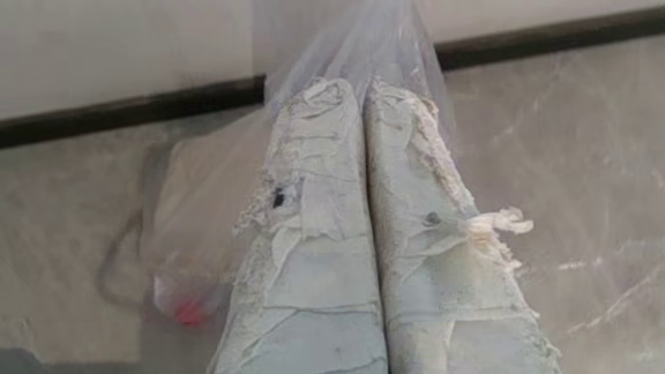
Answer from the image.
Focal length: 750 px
How far is it from the surface at (109, 121) over to the surface at (612, 13)? Tell me briefly.

It comes to 20.8 inches.

Estimate depth: the surface at (436, 22). Tell me briefly.

The surface at (436, 22) sits about 28.0 inches away.

How far back from the lens is the surface at (660, 208)? Tell me briefly.

Looks like 29.8 inches.

